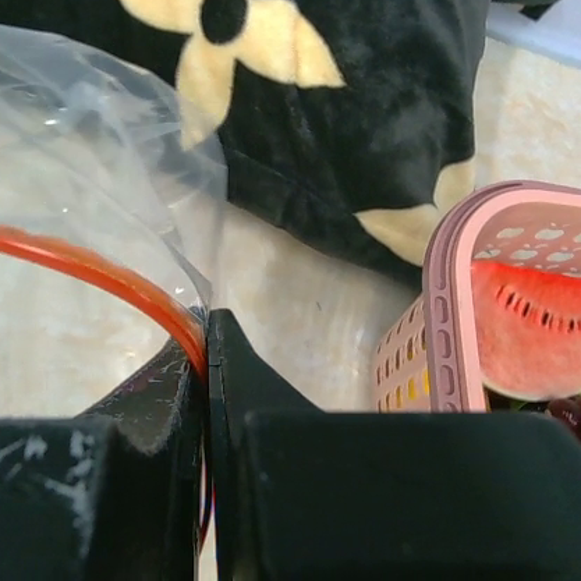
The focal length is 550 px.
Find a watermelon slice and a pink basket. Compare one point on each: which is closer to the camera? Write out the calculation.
Watermelon slice: at (556, 333), depth ≈ 31.1 cm
Pink basket: at (525, 225), depth ≈ 27.2 cm
Comparison: 27.2 < 31.1
Closer: pink basket
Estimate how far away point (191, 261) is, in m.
0.412
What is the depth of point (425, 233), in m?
0.349
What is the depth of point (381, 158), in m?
0.332
